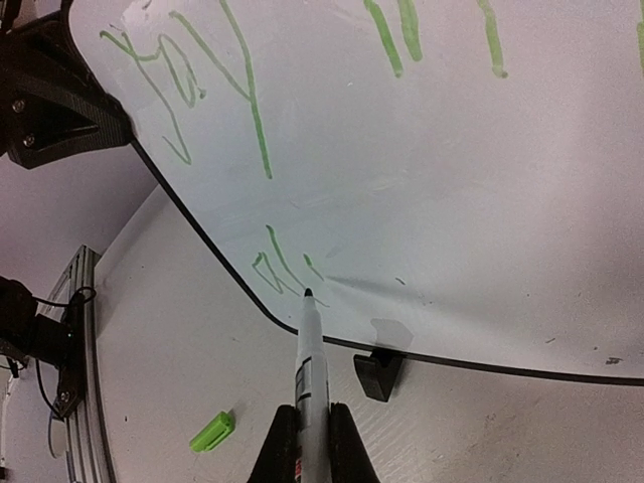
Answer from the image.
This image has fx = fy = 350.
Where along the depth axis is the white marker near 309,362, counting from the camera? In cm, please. roughly 10.5 cm
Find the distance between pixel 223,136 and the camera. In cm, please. roughly 10.9 cm
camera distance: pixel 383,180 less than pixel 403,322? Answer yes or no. yes
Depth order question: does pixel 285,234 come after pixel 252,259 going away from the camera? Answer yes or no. no
